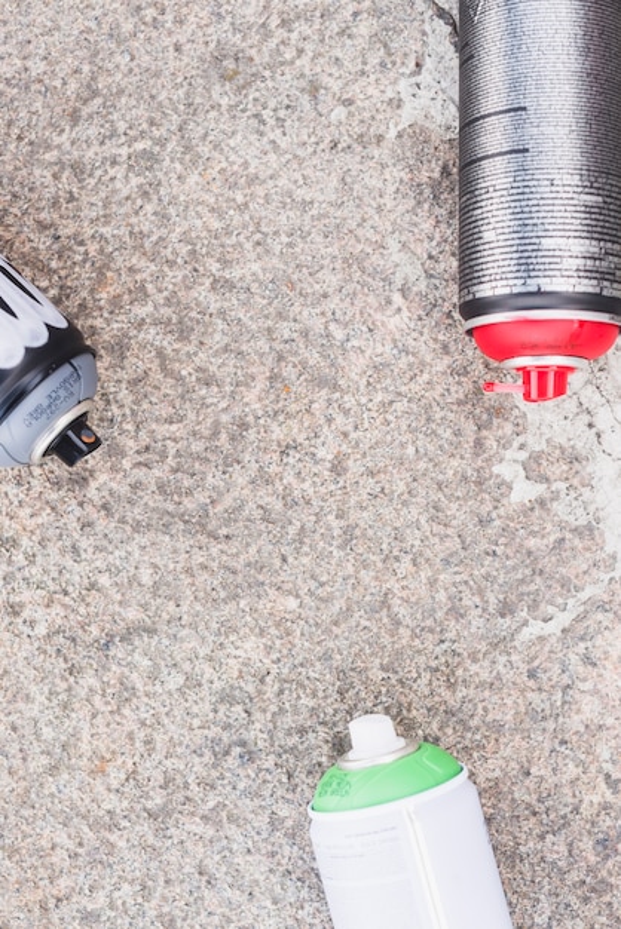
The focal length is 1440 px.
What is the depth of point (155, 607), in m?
0.622
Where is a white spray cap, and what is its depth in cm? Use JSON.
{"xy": [373, 738], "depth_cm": 57.3}
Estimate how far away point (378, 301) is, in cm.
62.3
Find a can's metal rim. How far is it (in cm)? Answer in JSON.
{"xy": [378, 759], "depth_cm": 57.0}
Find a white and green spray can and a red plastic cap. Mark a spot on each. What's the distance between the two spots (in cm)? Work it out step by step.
White and green spray can: at (403, 837), depth ≈ 56.1 cm
Red plastic cap: at (537, 383), depth ≈ 57.8 cm
Difference in the image plane ≈ 18.7 cm
Depth difference = 57.8 - 56.1 = 1.7 cm
Straight-line distance = √(difference in the image plane² + depth difference²) = √(18.7² + 1.7²) = 18.8 cm
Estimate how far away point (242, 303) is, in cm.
62.5
